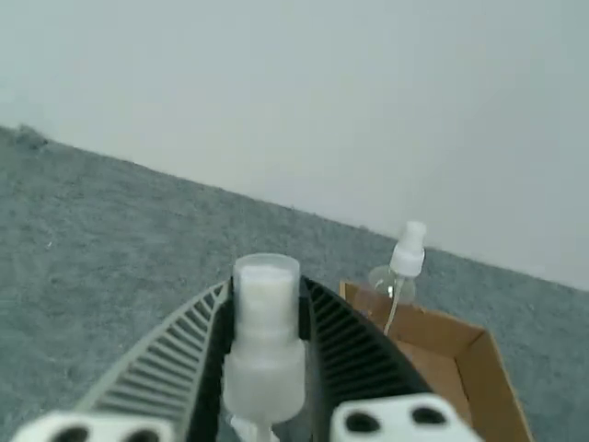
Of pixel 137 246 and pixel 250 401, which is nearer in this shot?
pixel 250 401

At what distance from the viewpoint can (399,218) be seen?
0.637 m

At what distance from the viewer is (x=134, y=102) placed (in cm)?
55.6

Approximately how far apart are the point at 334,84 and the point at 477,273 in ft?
1.174

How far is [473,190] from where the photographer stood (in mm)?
598

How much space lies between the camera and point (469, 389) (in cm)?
42.4

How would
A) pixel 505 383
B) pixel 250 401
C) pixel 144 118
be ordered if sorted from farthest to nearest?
pixel 144 118 → pixel 505 383 → pixel 250 401

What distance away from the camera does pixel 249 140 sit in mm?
577

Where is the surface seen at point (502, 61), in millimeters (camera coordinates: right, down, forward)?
(245, -192, 490)

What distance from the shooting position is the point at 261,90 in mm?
537

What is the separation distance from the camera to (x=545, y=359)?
529mm

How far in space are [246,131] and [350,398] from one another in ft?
1.711

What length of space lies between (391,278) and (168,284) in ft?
0.717

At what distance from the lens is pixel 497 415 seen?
376mm

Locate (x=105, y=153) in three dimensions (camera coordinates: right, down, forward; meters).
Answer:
(-0.269, -0.102, 0.594)

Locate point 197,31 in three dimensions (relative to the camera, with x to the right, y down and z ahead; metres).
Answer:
(-0.116, -0.230, 0.498)

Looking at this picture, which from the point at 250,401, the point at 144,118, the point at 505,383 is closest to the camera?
the point at 250,401

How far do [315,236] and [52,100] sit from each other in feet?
1.298

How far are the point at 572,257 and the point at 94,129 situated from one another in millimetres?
741

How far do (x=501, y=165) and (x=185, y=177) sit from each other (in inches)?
17.56

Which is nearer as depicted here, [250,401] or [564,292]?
[250,401]

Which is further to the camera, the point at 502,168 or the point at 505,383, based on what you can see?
the point at 502,168

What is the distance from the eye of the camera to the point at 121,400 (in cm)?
7.9
